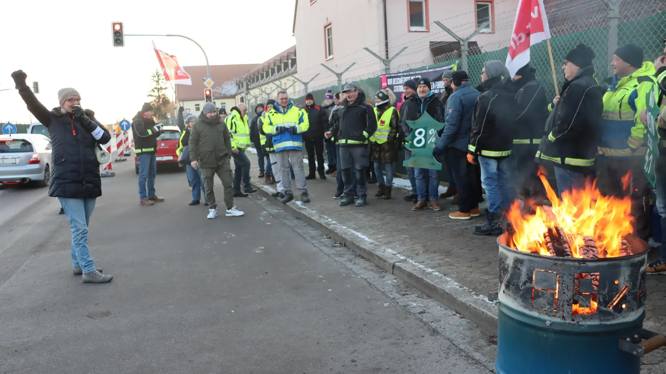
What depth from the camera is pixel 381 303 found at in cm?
480

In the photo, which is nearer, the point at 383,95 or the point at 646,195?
the point at 646,195

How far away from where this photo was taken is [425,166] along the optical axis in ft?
26.3

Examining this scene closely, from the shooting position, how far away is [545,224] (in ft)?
9.50

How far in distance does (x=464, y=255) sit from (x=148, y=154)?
7.57m

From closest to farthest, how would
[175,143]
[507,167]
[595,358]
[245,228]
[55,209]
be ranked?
[595,358], [507,167], [245,228], [55,209], [175,143]

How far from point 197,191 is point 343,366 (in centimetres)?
799

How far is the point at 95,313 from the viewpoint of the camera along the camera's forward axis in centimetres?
478

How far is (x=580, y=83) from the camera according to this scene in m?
4.81

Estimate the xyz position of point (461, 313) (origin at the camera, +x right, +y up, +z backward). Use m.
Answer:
(1.04, -1.02, -4.41)

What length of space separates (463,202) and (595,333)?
4966mm

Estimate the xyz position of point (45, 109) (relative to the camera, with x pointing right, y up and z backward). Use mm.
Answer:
(-2856, 767, -5438)

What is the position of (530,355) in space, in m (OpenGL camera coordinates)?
(0.96, -0.82, -2.65)

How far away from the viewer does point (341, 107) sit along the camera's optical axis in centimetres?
955

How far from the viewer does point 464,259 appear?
18.2ft

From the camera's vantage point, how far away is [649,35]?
5758 mm

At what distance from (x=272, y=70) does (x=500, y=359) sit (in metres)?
57.4

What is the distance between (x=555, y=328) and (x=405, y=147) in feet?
20.6

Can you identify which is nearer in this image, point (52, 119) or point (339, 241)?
point (52, 119)

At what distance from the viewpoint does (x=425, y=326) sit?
13.9 feet

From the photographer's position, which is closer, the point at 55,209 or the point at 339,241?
the point at 339,241

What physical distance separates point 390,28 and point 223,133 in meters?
15.1

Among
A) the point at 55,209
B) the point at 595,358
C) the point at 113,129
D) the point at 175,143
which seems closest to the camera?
the point at 595,358
